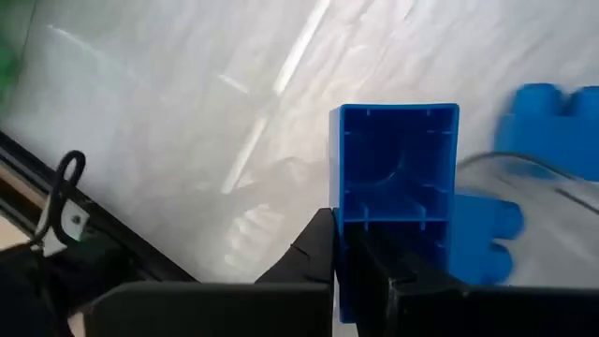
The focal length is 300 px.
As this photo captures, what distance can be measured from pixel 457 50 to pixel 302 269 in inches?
8.91

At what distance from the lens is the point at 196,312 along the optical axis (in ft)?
0.115

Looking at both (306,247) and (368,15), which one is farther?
(368,15)

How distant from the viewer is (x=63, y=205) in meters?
0.300

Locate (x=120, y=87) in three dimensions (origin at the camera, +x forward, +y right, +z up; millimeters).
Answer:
(292, -177, 82)

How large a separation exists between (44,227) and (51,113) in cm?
11.9

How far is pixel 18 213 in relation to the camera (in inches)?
12.70

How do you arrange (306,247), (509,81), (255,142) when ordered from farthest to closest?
(255,142) > (509,81) > (306,247)

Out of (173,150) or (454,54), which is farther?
(173,150)

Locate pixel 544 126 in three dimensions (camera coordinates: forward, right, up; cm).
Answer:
(19.1, 15.4, 2.8)

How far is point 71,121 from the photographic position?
0.311 metres

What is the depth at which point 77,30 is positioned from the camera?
0.291 meters

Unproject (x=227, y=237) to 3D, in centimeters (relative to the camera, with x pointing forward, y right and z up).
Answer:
(29.6, -7.3, -6.4)

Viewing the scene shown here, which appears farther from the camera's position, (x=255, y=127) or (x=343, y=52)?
(x=255, y=127)

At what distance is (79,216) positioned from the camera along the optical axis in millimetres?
303

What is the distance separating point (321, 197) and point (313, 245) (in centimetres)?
19.3

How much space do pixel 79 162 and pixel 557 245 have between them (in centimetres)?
43.8

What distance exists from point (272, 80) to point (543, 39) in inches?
7.90

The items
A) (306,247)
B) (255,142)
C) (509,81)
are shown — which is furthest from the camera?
(255,142)

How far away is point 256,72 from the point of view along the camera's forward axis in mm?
260

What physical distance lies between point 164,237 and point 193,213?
0.046 m

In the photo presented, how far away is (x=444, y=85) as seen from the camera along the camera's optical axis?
9.05 inches

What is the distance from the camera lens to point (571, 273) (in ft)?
0.766
